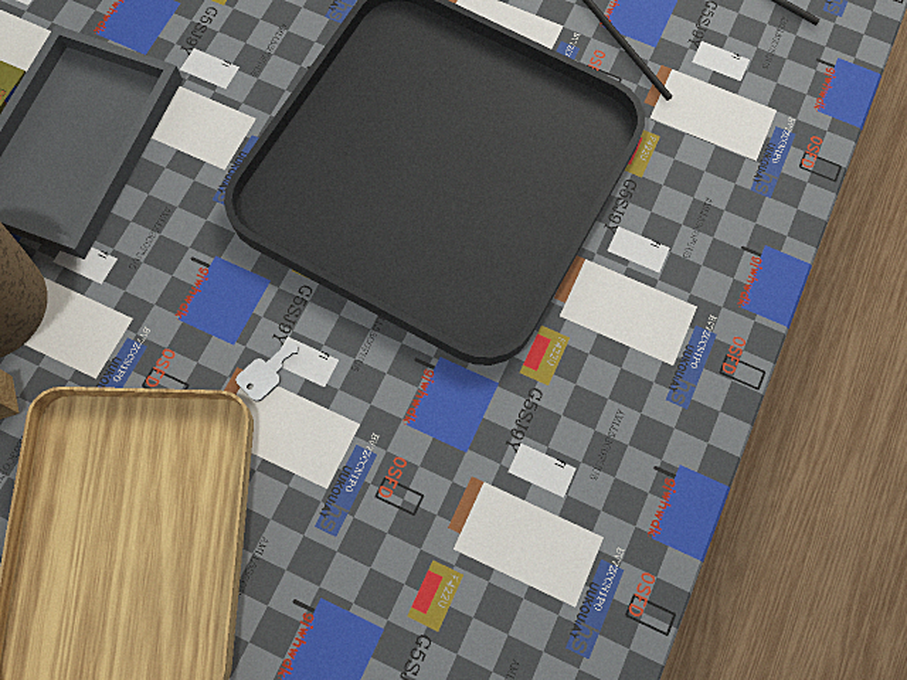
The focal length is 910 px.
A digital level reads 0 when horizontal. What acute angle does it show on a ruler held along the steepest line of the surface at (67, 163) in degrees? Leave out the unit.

0

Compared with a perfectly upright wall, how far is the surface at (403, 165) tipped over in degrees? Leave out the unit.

90

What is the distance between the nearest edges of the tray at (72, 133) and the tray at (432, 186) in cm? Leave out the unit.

6.8

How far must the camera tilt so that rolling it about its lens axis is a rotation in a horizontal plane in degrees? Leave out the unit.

18

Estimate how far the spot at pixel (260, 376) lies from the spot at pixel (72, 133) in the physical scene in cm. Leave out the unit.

21.1

